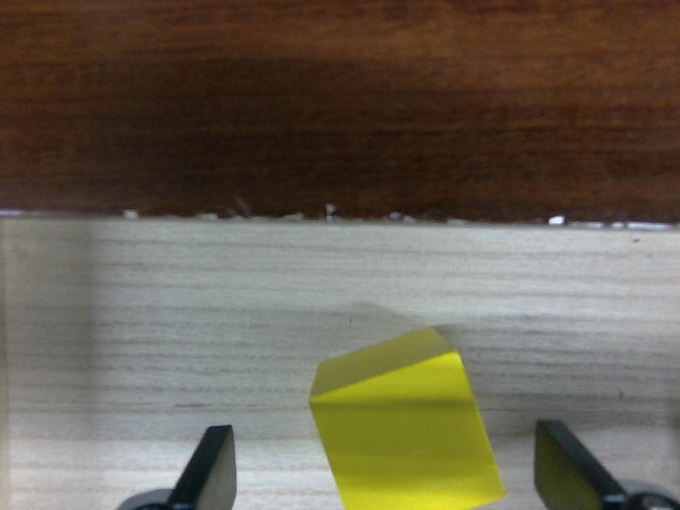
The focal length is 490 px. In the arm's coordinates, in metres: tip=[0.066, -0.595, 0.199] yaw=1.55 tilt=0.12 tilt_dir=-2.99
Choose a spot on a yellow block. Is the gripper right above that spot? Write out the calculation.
Yellow block: pixel (409, 430)
Where the gripper would land: (380, 433)
Offset right in the picture ~ 0.008 m
Offset up in the picture ~ 0.007 m
Picture right, in the arm's axes = (cos(yaw), sin(yaw)) = (cos(1.55), sin(1.55)) = (0.021, 1.000)
Picture up, in the arm's axes = (-sin(yaw), cos(yaw)) = (-1.000, 0.021)
Move = offset right * picture right + offset up * picture up = 0.008 * (0.021, 1.000) + 0.007 * (-1.000, 0.021) = (-0.007, 0.008) m
New position = tip + move = (0.066, -0.595) + (-0.007, 0.008) = (0.059, -0.587) m
Length of the move = sqrt((-0.007)**2 + 0.008**2) = 0.011 m
Lined up (within 0.02 m)? 0.011 < 0.02, so yes
